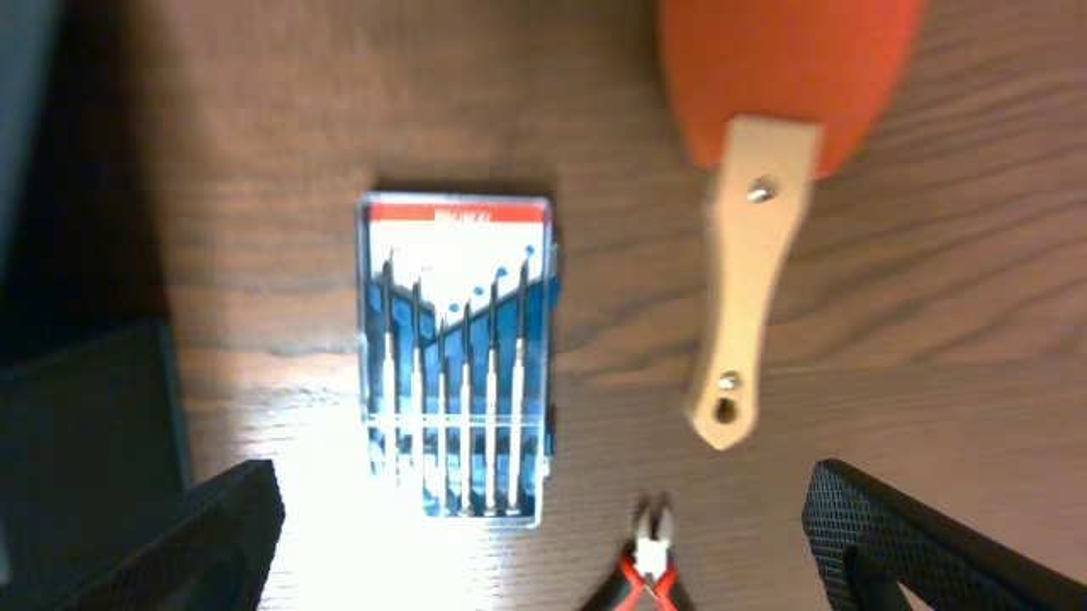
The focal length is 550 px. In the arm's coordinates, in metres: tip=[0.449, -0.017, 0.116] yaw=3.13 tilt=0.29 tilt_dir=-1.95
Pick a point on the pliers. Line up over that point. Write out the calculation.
Pliers: at (647, 569)
Spot straight below the gripper: (506, 340)
Offset right in the image ≈ 0.062 m
Offset up in the image ≈ -0.107 m
Image right, in the arm's axes = (cos(yaw), sin(yaw)) = (cos(3.13), sin(3.13)) = (-1.000, 0.012)
Image up, in the arm's axes = (-sin(yaw), cos(yaw)) = (-0.012, -1.000)
Move = offset right × image right + offset up × image up = 0.062 × (-1.000, 0.012) + (-0.107) × (-0.012, -1.000) = (-0.061, 0.108) m
Target = tip + move = (0.449, -0.017) + (-0.061, 0.108) = (0.388, 0.091) m
Distance to move = √((-0.061)² + 0.108²) = 0.124 m
Already lined up (within 0.02 m)? 0.124 ≥ 0.02, so no
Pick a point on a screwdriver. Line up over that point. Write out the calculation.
Screwdriver: at (466, 328)
Spot straight below the gripper: (506, 340)
Offset right in the image ≈ -0.016 m
Offset up in the image ≈ 0.005 m
Image right, in the arm's axes = (cos(yaw), sin(yaw)) = (cos(3.13), sin(3.13)) = (-1.000, 0.012)
Image up, in the arm's axes = (-sin(yaw), cos(yaw)) = (-0.012, -1.000)
Move = offset right × image right + offset up × image up = -0.016 × (-1.000, 0.012) + 0.005 × (-0.012, -1.000) = (0.016, -0.005) m
Target = tip + move = (0.449, -0.017) + (0.016, -0.005) = (0.465, -0.022) m
Distance to move = √(0.016² + (-0.005)²) = 0.017 m
Already lined up (within 0.02 m)? 0.017 < 0.02, so yes
